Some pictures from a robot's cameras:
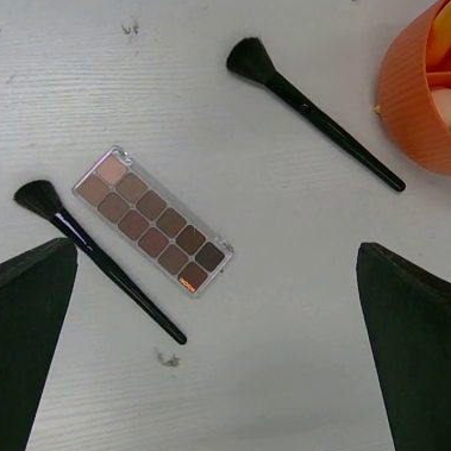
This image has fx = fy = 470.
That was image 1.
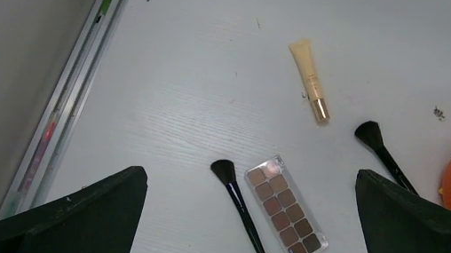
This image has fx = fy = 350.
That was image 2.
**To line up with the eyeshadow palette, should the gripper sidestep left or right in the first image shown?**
left

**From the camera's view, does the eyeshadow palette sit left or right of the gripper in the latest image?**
right

